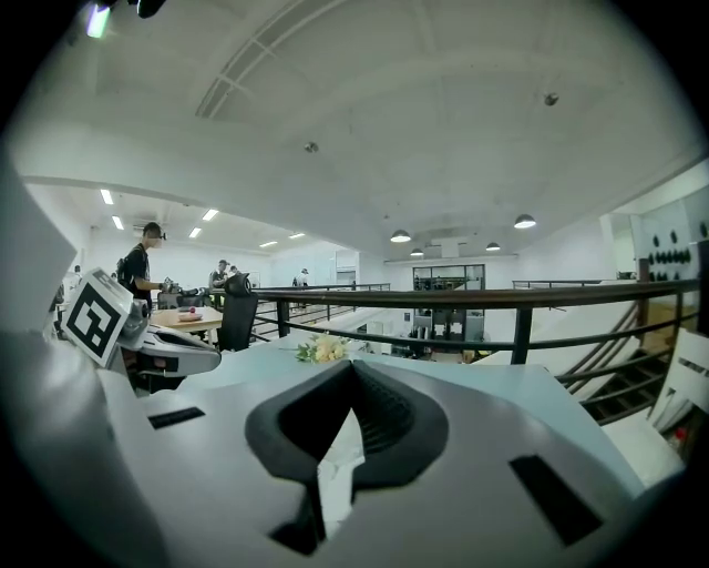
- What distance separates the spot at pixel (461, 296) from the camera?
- That's 0.61m.
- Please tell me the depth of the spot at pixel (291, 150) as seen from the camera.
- Around 2.45m.
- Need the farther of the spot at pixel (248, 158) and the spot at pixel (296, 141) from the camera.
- The spot at pixel (296, 141) is more distant.
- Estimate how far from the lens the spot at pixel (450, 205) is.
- The depth is 4.09m.
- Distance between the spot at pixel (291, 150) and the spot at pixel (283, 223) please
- Estimated: 1.37m.
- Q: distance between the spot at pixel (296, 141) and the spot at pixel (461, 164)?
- The distance is about 3.13m.
